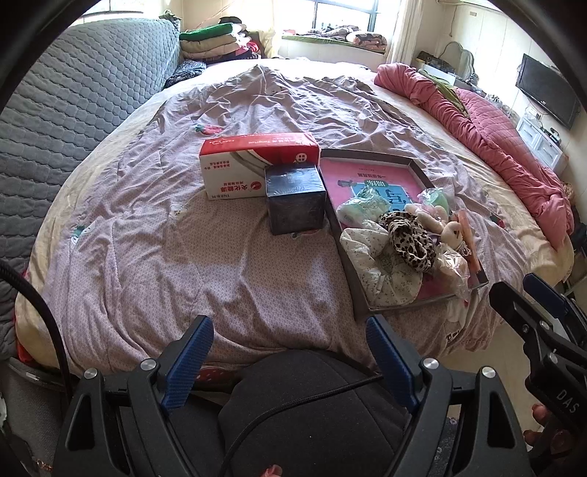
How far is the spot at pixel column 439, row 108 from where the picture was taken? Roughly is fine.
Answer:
It's 69 cm away.
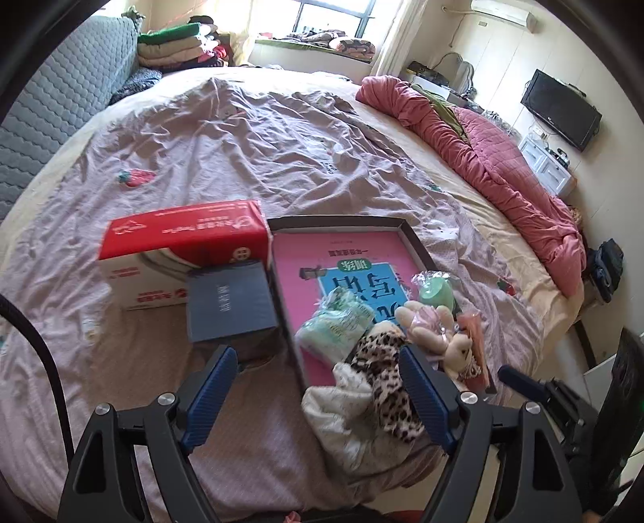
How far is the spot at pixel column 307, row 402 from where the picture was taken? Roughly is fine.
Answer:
It's 17 cm away.
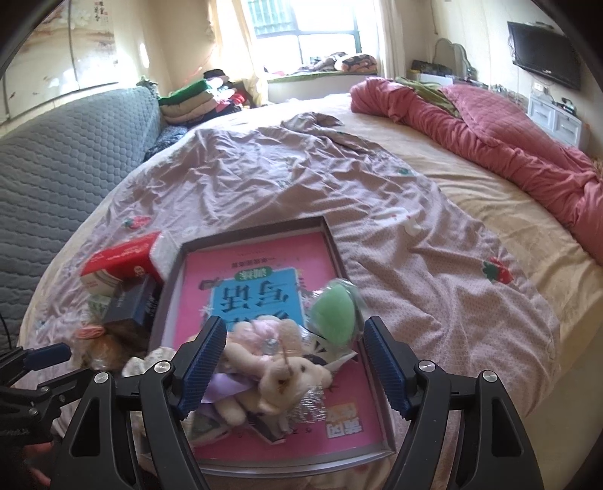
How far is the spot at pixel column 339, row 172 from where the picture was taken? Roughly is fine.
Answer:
It's 47 cm away.
